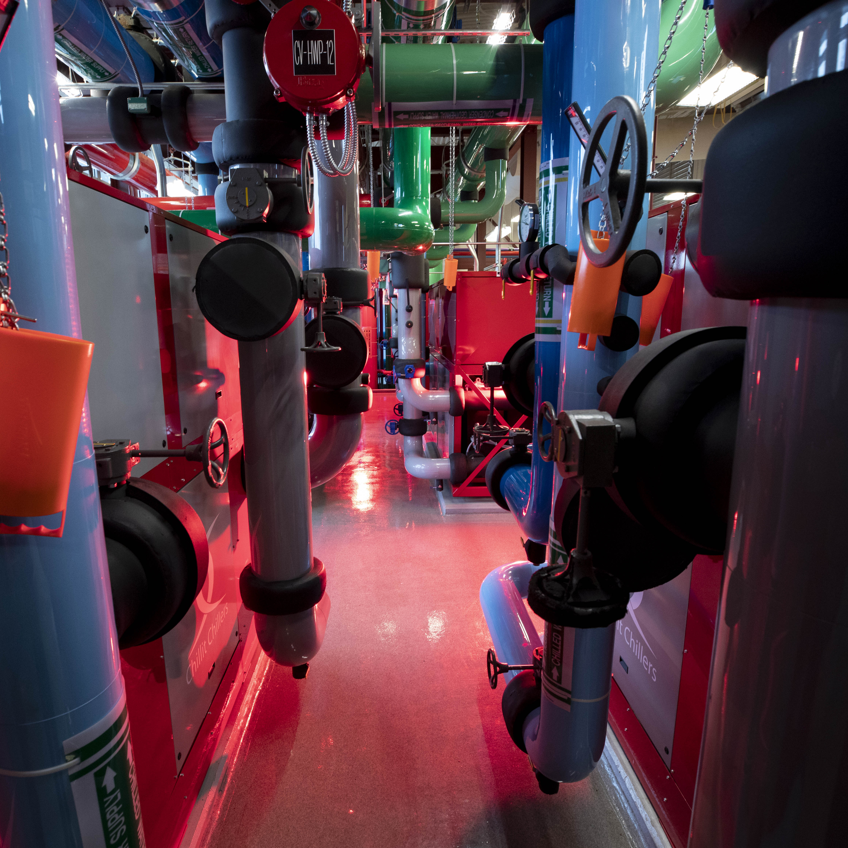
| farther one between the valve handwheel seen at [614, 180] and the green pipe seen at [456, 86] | the green pipe |
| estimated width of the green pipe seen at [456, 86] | 0.4 metres |
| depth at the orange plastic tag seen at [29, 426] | 0.9 metres |
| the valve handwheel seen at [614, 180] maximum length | 0.3 metres |
